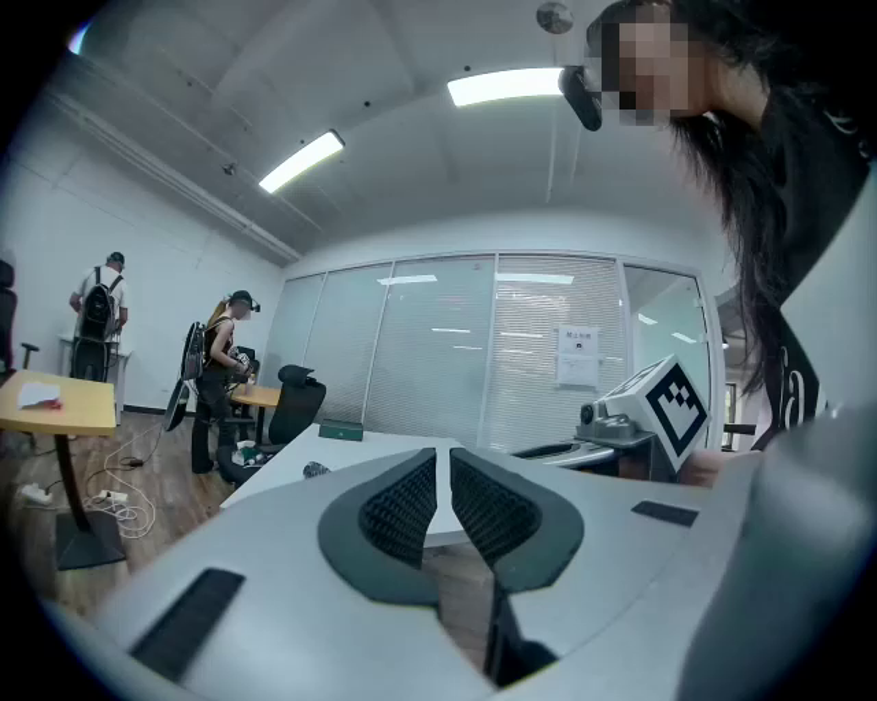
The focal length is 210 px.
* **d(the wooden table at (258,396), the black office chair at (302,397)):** 69.7 centimeters.
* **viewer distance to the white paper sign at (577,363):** 136.2 centimeters.
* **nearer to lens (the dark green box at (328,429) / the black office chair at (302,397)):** The dark green box.
